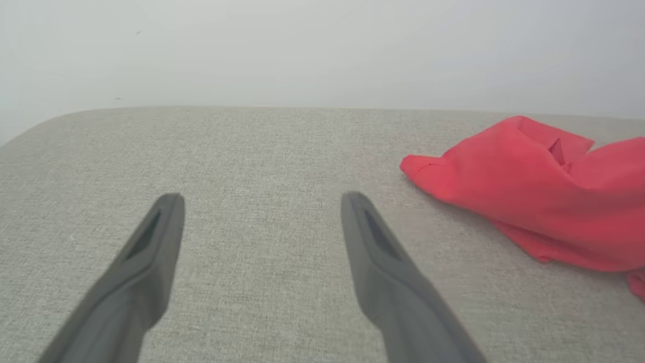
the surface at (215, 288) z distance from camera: 9 in.
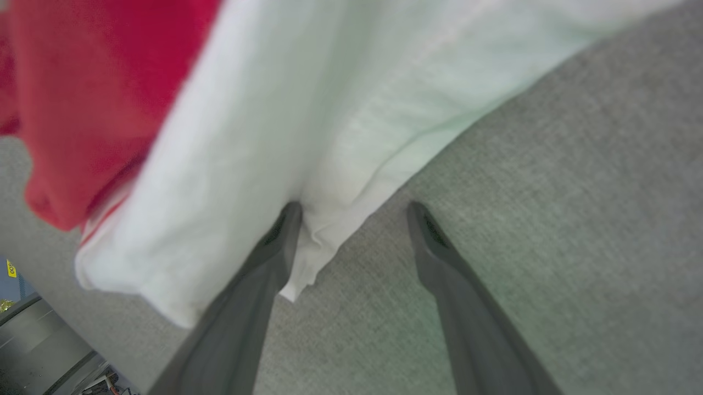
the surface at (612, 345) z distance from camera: 3 in.
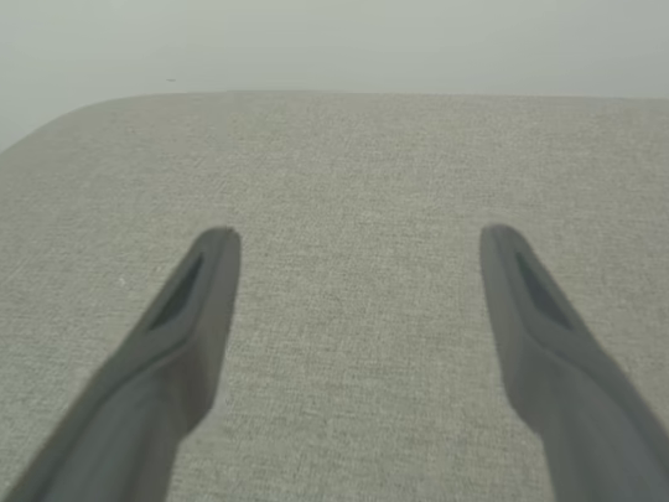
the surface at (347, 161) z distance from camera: 15 in.
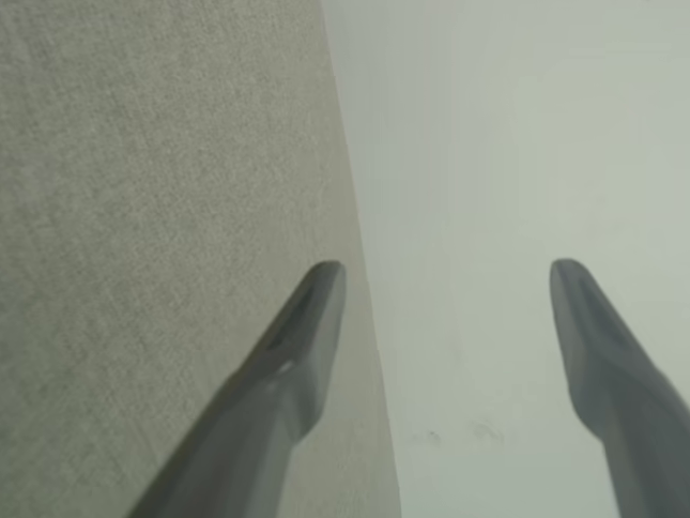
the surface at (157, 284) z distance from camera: 8 in.
